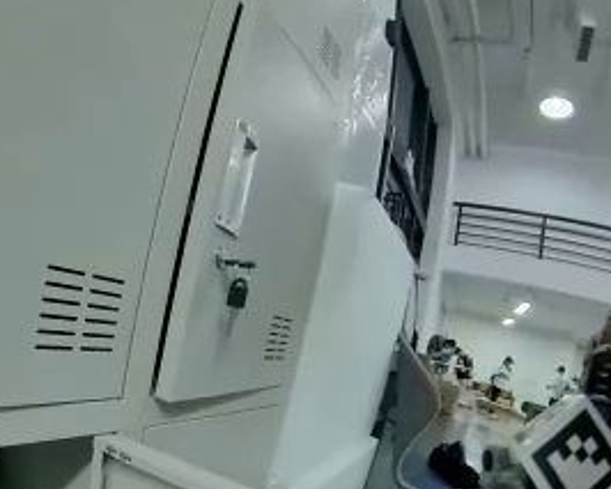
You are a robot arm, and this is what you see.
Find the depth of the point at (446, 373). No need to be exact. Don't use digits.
Five hundred seven centimetres.
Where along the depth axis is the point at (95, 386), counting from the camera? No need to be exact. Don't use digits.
Twenty-two centimetres.
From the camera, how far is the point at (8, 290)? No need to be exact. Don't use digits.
Sixteen centimetres.
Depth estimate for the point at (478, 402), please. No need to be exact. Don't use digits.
Four hundred eighty centimetres.
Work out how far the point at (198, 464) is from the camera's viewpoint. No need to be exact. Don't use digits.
Thirty-three centimetres.
